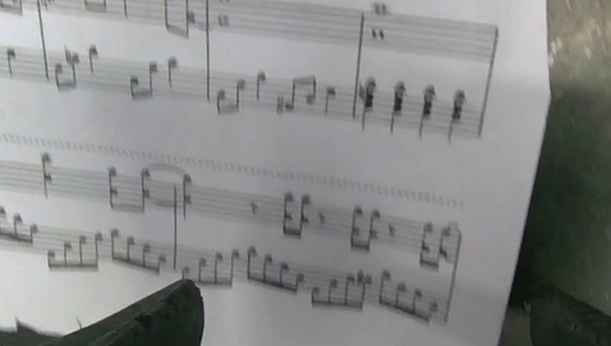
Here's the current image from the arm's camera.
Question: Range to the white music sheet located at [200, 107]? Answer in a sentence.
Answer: Measured from the camera, the white music sheet located at [200, 107] is 6.2 in away.

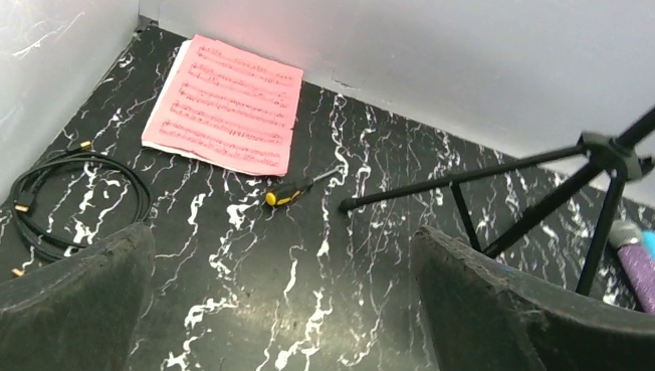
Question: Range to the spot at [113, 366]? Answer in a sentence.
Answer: Measured from the camera, the spot at [113, 366] is 4.4 in away.

